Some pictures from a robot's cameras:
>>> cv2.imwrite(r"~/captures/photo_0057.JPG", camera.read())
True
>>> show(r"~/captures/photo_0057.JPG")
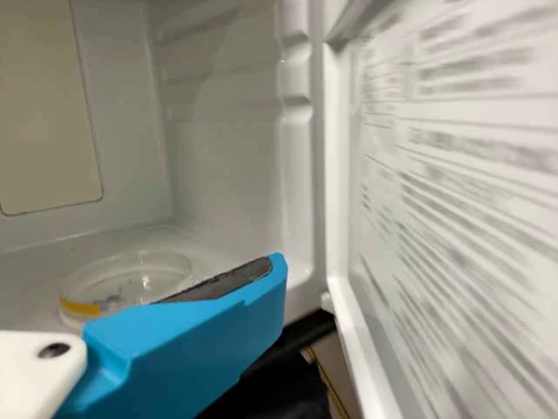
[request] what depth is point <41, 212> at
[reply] 37 cm.
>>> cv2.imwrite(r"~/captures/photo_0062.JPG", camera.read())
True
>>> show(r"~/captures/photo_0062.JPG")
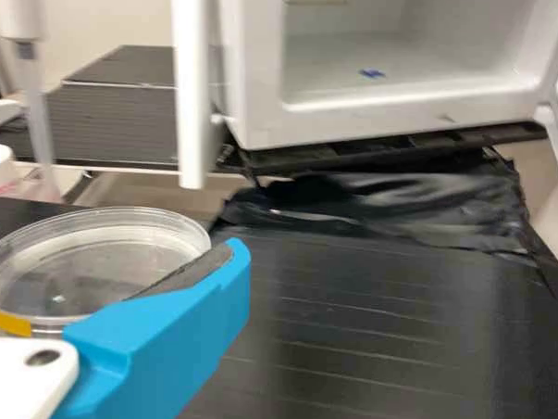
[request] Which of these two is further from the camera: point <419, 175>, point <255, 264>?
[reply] Point <419, 175>.
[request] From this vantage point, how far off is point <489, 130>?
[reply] 42 cm.
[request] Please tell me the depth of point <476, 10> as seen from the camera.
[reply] 43 cm.
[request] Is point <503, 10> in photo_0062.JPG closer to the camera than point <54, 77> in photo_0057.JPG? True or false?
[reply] False.
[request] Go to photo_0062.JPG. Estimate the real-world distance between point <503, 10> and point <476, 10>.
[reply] 3 cm.
